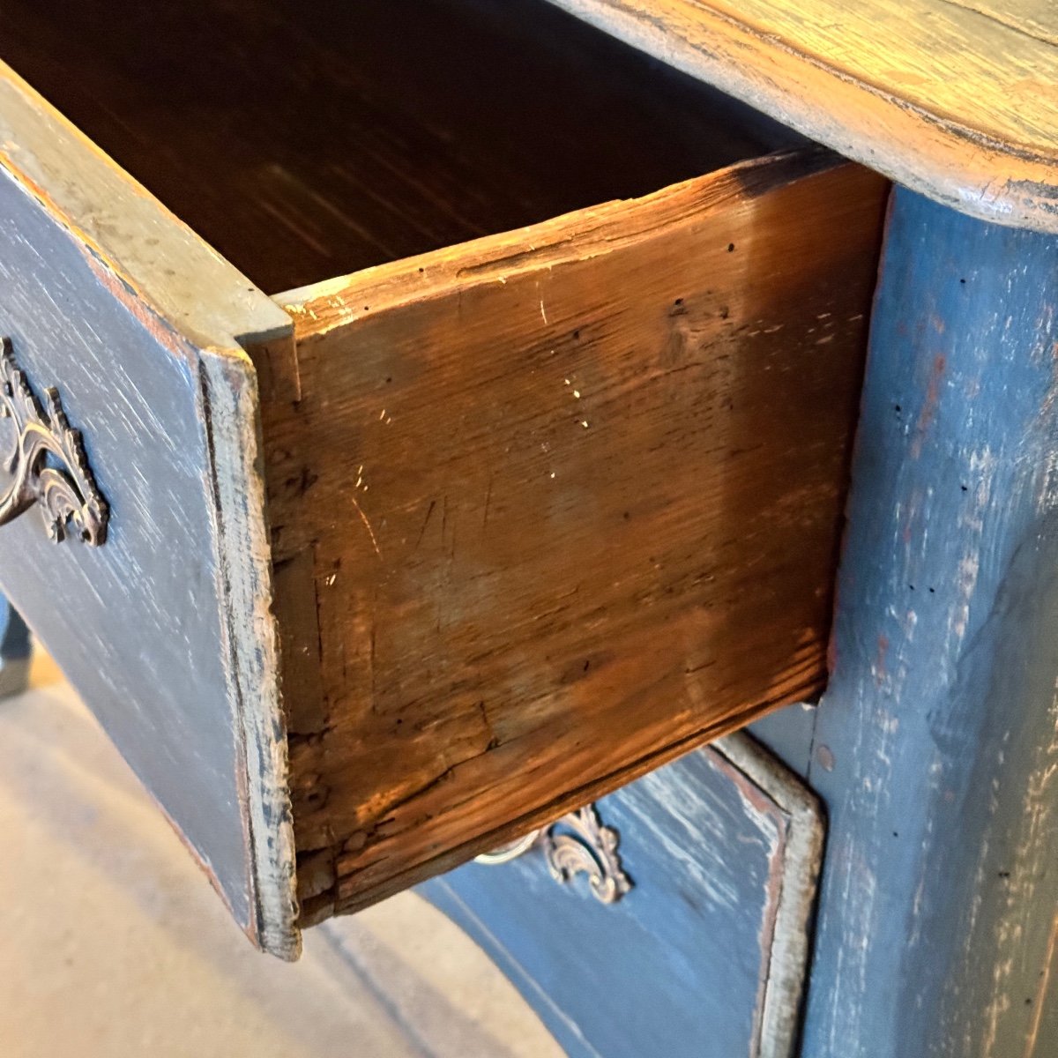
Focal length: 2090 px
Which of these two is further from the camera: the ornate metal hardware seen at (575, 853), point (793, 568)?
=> ornate metal hardware seen at (575, 853)
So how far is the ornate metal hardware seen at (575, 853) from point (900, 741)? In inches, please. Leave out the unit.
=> 8.2
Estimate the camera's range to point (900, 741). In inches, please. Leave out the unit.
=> 25.5
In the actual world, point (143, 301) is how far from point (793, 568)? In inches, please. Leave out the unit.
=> 9.0
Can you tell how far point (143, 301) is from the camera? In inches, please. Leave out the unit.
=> 19.4
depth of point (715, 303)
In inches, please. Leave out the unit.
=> 21.9
